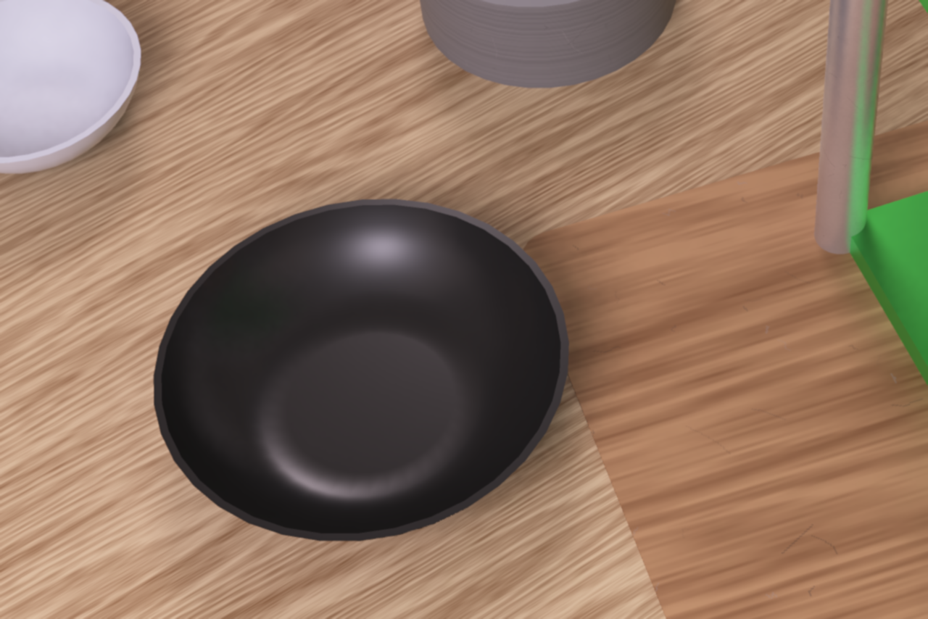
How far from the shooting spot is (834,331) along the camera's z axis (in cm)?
73.5

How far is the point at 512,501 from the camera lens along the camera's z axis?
0.706 metres

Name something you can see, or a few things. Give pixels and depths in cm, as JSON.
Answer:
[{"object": "bowl", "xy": [361, 370], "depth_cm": 74.3}]

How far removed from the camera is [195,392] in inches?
28.63

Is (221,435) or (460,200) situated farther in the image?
(460,200)

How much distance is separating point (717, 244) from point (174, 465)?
229mm

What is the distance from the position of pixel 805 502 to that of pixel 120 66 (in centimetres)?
35.6

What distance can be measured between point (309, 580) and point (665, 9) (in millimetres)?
303

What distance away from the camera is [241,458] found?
71.7 centimetres

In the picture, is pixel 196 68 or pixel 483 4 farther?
pixel 196 68

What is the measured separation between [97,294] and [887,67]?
343 millimetres

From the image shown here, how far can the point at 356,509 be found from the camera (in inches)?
27.61

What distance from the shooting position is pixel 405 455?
2.354 ft

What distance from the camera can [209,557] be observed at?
0.704 metres

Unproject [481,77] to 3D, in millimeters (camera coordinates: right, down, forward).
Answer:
(7, -100, 835)

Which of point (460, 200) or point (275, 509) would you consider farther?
point (460, 200)

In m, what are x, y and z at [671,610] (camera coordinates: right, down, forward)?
(0.072, 0.105, 0.671)

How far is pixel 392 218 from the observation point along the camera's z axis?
758 mm
